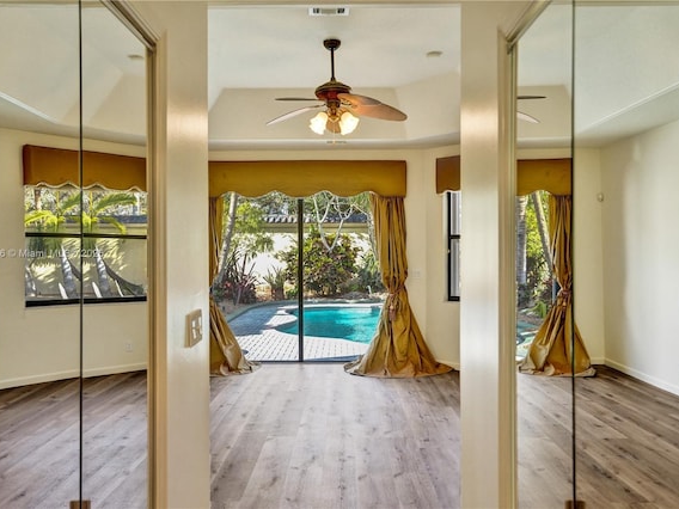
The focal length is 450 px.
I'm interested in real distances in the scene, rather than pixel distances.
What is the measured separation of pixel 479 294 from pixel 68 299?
46.1 inches

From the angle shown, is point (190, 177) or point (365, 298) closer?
point (190, 177)

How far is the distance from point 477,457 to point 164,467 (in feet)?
3.30

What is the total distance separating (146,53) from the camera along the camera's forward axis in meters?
1.22

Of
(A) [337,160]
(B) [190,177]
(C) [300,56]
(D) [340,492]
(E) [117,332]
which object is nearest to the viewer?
(E) [117,332]

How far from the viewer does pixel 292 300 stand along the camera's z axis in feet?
18.3

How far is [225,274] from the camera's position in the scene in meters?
5.49

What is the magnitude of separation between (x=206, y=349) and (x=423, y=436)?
7.06 feet

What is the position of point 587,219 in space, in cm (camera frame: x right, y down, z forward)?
(50, -7, 90)

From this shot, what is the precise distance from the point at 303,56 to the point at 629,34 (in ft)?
11.0

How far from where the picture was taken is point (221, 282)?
5.48 metres

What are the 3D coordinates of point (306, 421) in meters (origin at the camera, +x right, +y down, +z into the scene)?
(-0.27, 1.34, 3.59)

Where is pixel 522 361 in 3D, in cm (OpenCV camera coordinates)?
(50, 29, 122)

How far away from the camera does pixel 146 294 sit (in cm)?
122

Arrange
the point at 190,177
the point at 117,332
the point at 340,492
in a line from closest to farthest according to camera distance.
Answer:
the point at 117,332, the point at 190,177, the point at 340,492

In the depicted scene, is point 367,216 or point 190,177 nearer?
point 190,177

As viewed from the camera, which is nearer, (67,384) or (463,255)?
(67,384)

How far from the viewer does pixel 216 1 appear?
5.10 feet

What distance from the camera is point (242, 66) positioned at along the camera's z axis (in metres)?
3.91

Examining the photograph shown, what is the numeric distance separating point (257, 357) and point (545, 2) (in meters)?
5.07

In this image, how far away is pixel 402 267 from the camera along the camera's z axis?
5.24m

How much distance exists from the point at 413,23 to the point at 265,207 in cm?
294

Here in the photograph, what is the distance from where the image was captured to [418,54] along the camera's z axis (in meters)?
3.68
